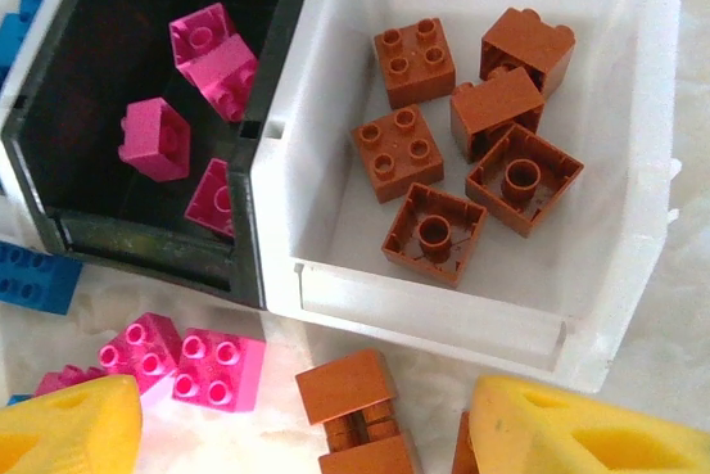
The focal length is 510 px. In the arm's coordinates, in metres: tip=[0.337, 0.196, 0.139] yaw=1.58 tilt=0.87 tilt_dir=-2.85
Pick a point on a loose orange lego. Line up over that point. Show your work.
Loose orange lego: at (361, 430)
Spot straight below the gripper: (391, 405)
Offset right in the image ≈ -0.012 m
Offset up in the image ≈ -0.009 m
Image right, in the arm's axes = (cos(yaw), sin(yaw)) = (cos(1.58), sin(1.58)) = (-0.009, 1.000)
Image up, in the arm's axes = (-sin(yaw), cos(yaw)) = (-1.000, -0.009)
Move = offset right * image right + offset up * image up = -0.012 * (-0.009, 1.000) + (-0.009) * (-1.000, -0.009) = (0.009, -0.012) m
New position = tip + move = (0.337, 0.196) + (0.009, -0.012) = (0.346, 0.184) m
Length of the move = sqrt(0.009^2 + (-0.012)^2) = 0.015 m
Lined up before the move (within 0.02 m)? 0.015 < 0.02, so yes
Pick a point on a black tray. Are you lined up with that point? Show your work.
Black tray: at (149, 238)
Spot straight below the gripper: (391, 405)
Offset right in the image ≈ -0.095 m
Offset up in the image ≈ 0.068 m
Image right, in the arm's axes = (cos(yaw), sin(yaw)) = (cos(1.58), sin(1.58)) = (-0.009, 1.000)
Image up, in the arm's axes = (-sin(yaw), cos(yaw)) = (-1.000, -0.009)
Move = offset right * image right + offset up * image up = -0.095 * (-0.009, 1.000) + 0.068 * (-1.000, -0.009) = (-0.067, -0.096) m
New position = tip + move = (0.337, 0.196) + (-0.067, -0.096) = (0.270, 0.100) m
Length of the move = sqrt((-0.067)^2 + (-0.096)^2) = 0.117 m
Lined up (within 0.02 m)? 0.117 >= 0.02, so no
